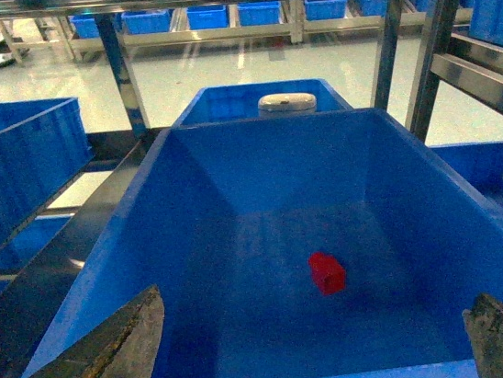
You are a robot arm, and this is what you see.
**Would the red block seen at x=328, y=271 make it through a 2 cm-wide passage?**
No

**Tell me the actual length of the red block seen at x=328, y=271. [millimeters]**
I make the red block seen at x=328, y=271 about 62 mm.

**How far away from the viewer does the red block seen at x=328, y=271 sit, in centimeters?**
Looks like 47.8 cm.

